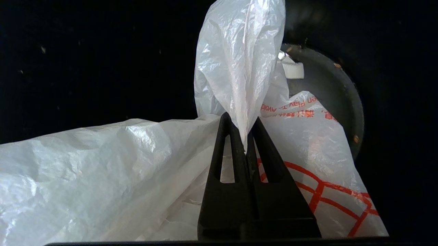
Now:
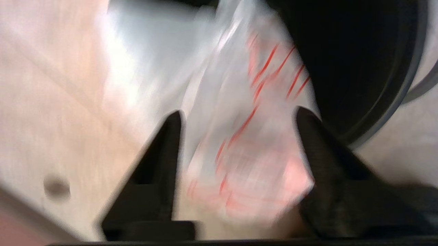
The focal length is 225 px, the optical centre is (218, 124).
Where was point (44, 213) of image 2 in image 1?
out of view
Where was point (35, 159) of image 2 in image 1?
out of view
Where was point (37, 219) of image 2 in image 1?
out of view
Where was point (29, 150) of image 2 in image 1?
out of view
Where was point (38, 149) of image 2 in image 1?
out of view
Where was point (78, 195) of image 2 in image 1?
out of view
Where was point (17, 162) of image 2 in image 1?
out of view
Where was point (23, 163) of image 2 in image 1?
out of view
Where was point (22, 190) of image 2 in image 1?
out of view
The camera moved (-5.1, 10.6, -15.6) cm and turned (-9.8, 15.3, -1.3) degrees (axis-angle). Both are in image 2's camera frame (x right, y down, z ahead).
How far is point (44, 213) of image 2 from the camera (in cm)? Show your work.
Same point in image 1: out of view, so can't triangulate
Depth by eye ≈ 56.4 cm
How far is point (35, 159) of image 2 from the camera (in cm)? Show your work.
Same point in image 1: out of view, so can't triangulate
Depth by eye ≈ 53.1 cm
